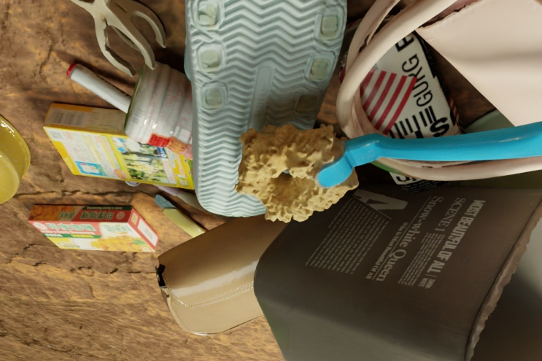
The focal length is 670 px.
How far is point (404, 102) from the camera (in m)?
0.47
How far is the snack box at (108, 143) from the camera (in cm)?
66.8
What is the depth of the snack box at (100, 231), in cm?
87.8
